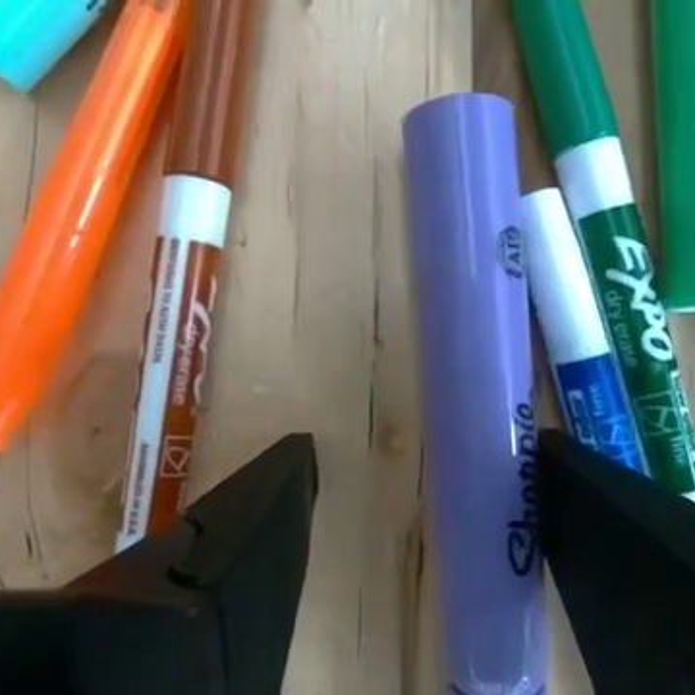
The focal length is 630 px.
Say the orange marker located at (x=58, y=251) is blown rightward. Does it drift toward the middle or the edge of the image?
the middle
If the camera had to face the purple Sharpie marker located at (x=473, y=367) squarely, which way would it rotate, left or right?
right
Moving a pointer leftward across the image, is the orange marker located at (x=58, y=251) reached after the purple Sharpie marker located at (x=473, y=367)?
yes
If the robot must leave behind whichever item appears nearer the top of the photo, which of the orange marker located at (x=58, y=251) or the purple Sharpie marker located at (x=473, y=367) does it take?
the purple Sharpie marker
